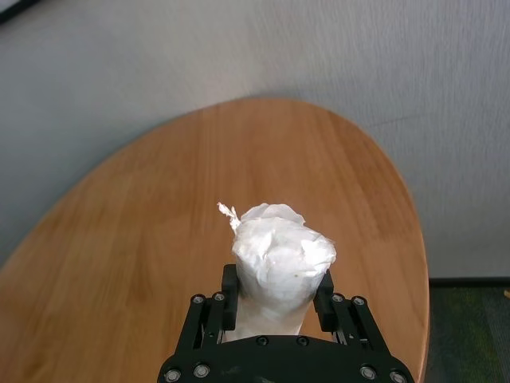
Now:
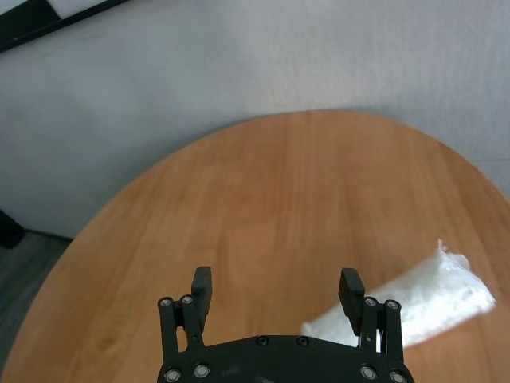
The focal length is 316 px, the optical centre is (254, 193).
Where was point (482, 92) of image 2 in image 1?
[360, 61]
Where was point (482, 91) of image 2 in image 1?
[360, 60]
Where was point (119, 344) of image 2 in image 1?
[46, 365]
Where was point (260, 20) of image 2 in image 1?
[147, 23]
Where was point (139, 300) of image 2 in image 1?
[65, 317]
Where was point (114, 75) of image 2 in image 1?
[19, 100]
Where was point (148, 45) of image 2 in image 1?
[46, 63]
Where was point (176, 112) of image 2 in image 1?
[94, 128]
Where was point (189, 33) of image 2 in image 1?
[83, 45]
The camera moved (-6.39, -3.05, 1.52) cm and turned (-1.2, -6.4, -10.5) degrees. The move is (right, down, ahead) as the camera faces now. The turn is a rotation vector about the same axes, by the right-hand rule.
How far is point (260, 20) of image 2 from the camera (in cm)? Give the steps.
Same point in image 1: (147, 23)
Lens distortion: small
With the camera's turn undone = (147, 23) rotated by (1.2, 6.4, 10.5) degrees = (216, 6)
Shift in x = 216 − 260 = -44 px
Pixels from centre = 216 − 254 = -38 px
Depth = (focal length × move right − pixels from centre × move ahead) / shift = (316 × (-6.39) − (-38) × 1.52) / (-44) = (-2019.24 − (-57.76)) / (-44) = -1961.48 / (-44) = 44.6 cm
